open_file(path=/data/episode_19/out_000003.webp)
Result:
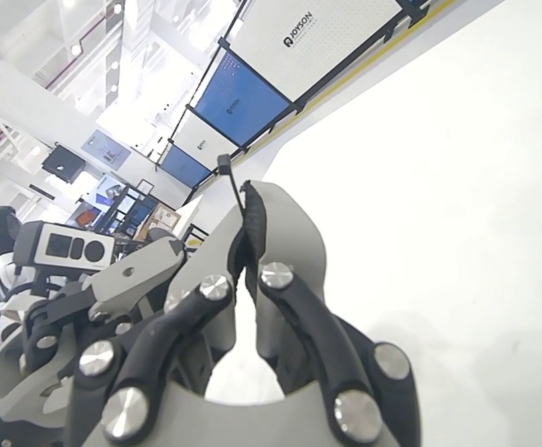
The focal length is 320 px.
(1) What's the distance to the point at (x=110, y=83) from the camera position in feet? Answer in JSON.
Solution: {"estimate_ft": 20.8}
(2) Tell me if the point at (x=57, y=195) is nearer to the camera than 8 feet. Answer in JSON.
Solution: {"estimate": false}
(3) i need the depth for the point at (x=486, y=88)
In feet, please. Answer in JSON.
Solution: {"estimate_ft": 1.0}
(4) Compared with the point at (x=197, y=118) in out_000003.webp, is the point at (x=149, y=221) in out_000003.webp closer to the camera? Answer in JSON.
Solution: {"estimate": true}
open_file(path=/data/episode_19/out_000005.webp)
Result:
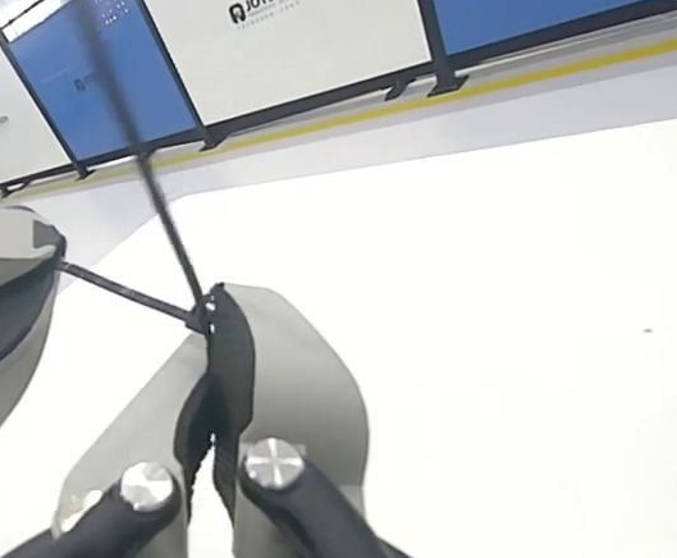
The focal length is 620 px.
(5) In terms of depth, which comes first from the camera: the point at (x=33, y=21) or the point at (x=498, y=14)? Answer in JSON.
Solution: {"estimate": "point at (x=498, y=14)"}
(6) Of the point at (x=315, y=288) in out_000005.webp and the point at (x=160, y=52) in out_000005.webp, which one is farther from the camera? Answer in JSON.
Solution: {"estimate": "point at (x=160, y=52) in out_000005.webp"}
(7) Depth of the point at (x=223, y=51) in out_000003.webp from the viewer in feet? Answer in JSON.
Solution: {"estimate_ft": 9.7}
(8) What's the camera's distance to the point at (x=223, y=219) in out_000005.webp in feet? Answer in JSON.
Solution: {"estimate_ft": 2.1}
